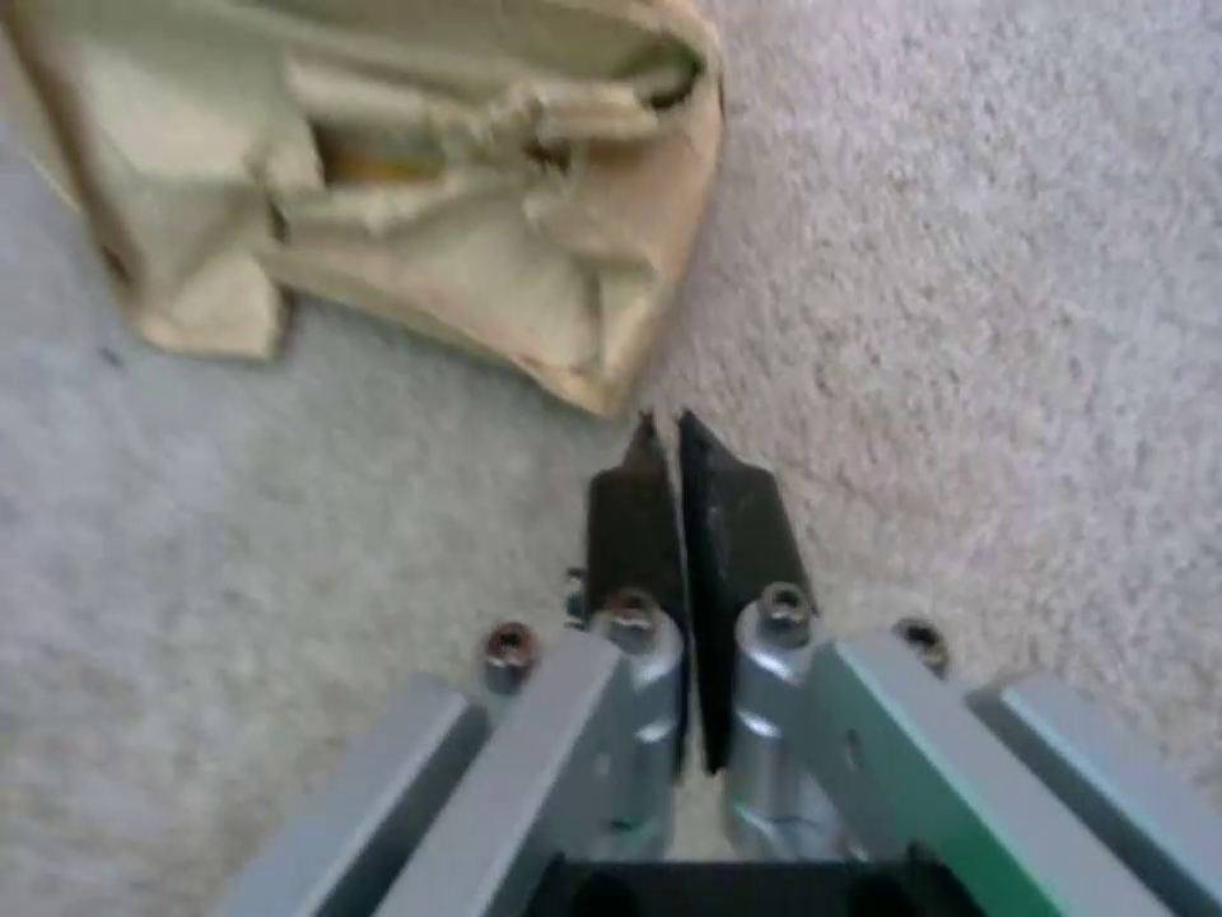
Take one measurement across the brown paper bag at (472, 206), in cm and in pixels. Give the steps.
Physical size ~ 14.0 cm
Endpoints: (79, 206), (703, 206)
Size in pixels = 703 - 79 = 624 px
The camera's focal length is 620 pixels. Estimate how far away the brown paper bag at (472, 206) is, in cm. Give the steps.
Depth = focal length * physical size / size in pixels = 620 * 14.0 / 624 = 13.9 cm
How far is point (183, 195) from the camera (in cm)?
13.3
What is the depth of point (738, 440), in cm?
15.2
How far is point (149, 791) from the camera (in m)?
0.13
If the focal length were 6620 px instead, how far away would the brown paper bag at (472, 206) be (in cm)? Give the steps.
Depth = focal length * physical size / size in pixels = 6620 * 14.0 / 624 = 148.5 cm
